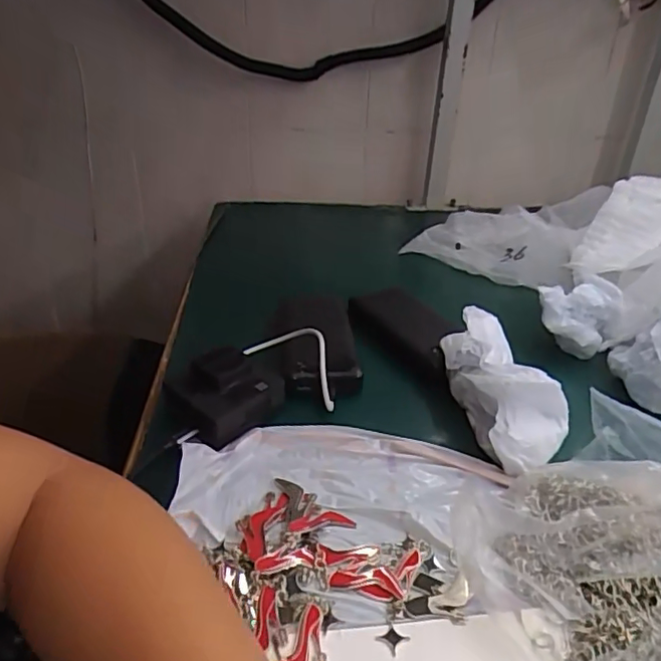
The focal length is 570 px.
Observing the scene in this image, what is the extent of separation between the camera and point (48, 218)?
112.5 centimetres

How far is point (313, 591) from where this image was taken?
1.148 ft

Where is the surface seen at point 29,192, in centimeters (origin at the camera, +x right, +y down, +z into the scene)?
(-57.7, -26.5, 109.8)

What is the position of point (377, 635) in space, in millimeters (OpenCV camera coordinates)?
(27, 175, 328)

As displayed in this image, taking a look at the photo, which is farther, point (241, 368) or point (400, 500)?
point (241, 368)

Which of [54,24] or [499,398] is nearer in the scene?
[499,398]

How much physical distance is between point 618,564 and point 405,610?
132mm

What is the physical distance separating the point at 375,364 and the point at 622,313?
0.25 meters

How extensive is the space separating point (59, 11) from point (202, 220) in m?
0.41

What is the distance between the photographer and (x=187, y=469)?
1.304ft

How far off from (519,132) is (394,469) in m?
0.82

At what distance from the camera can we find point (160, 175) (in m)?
1.11

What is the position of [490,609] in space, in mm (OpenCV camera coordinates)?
(96, 168, 344)

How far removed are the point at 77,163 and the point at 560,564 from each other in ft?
3.41

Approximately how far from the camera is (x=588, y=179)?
112.1cm

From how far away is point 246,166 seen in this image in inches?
40.15

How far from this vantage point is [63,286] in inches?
47.14

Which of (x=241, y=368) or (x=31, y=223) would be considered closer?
(x=241, y=368)

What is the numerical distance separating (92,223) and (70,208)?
0.155ft

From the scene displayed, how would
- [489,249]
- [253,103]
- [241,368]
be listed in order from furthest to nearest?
[253,103]
[489,249]
[241,368]

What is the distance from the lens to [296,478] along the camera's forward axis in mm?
425

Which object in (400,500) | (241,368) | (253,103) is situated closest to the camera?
(400,500)

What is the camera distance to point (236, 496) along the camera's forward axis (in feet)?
1.34
